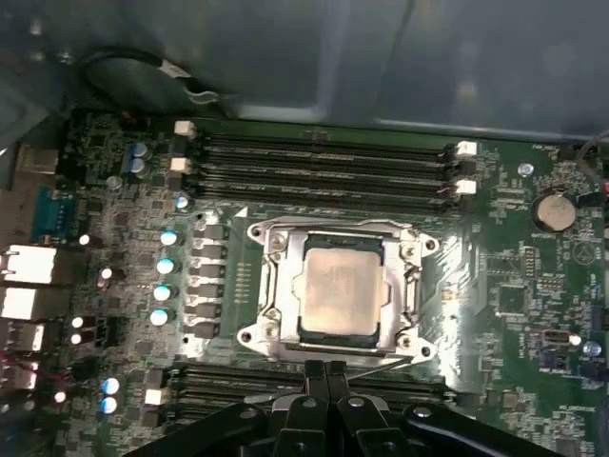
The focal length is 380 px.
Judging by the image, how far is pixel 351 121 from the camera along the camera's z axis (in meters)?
0.21

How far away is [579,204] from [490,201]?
0.05 metres

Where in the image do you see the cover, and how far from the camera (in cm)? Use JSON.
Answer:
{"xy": [404, 277], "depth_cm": 19.5}

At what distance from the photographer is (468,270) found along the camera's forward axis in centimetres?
20.2

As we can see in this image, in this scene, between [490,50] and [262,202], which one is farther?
[262,202]

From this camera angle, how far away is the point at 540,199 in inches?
7.96

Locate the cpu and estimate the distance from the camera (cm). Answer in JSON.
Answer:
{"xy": [336, 285], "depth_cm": 19.3}

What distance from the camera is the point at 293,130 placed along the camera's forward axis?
21.1 cm

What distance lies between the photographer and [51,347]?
18.7cm

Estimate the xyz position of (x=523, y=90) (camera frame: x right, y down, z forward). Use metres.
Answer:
(0.098, -0.062, 0.165)

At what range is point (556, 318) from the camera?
0.652 ft

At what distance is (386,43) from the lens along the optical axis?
140mm

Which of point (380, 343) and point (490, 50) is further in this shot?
point (380, 343)

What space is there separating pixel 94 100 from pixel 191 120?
51 millimetres

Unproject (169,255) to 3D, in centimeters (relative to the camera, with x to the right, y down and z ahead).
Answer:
(-7.1, 1.2, 20.3)

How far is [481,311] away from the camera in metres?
0.20

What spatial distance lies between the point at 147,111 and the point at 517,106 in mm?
193

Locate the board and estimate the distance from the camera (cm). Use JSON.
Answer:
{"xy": [533, 313], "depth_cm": 19.9}

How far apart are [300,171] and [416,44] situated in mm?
89
